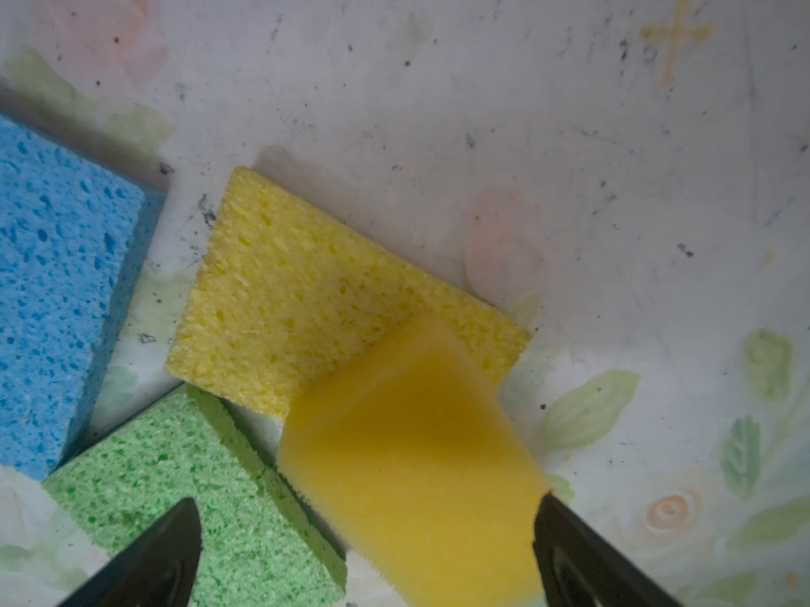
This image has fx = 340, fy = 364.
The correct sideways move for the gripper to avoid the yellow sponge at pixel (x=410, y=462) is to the left.
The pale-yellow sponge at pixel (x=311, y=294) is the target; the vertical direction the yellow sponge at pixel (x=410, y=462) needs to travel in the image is up.
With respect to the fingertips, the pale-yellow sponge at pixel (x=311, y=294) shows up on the left side of the frame.
